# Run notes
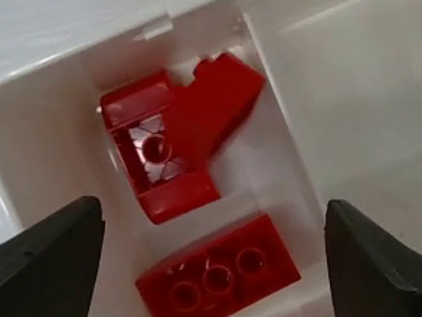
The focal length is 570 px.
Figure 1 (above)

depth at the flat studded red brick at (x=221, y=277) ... 241mm.
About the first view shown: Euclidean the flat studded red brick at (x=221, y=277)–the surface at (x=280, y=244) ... 29mm.
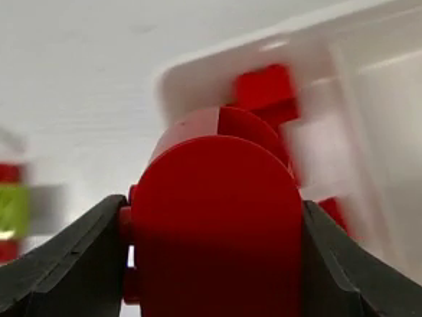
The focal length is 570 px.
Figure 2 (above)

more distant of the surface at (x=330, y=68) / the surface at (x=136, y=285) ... The surface at (x=330, y=68).
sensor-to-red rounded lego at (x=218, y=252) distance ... 133mm.
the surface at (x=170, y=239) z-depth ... 134mm.
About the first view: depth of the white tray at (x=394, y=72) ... 251mm.
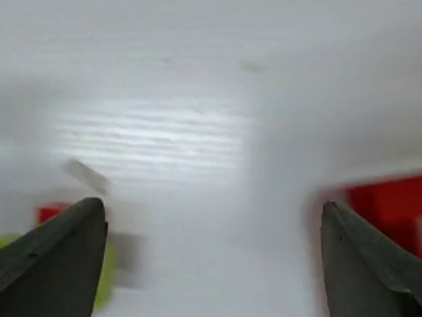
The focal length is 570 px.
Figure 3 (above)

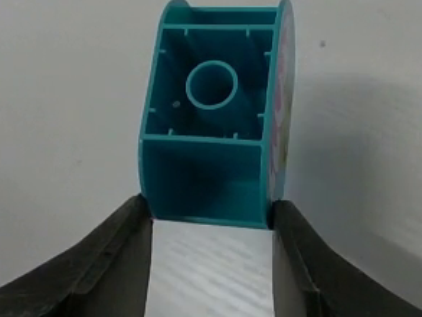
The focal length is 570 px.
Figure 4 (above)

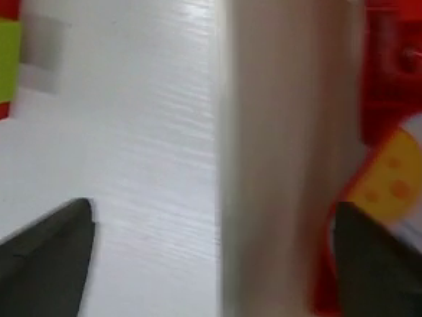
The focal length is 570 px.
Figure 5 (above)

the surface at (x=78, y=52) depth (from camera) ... 235mm.
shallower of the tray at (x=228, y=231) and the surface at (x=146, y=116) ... The tray at (x=228, y=231).
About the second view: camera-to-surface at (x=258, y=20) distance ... 361mm.
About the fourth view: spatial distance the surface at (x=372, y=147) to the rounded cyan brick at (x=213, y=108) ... 72mm.
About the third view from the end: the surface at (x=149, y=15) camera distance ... 321mm.
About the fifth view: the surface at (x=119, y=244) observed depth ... 252mm.
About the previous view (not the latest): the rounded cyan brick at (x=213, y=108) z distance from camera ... 136mm.
